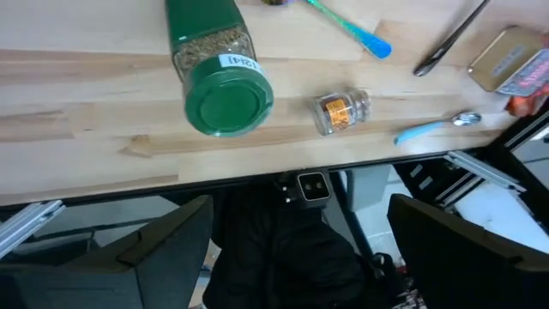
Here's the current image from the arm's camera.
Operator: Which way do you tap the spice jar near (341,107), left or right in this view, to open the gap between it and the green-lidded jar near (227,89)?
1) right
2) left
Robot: 1
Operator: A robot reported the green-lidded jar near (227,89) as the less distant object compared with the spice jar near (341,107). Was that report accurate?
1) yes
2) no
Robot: 1
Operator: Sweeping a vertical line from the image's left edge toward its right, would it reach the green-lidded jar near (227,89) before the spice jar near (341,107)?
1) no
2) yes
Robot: 2
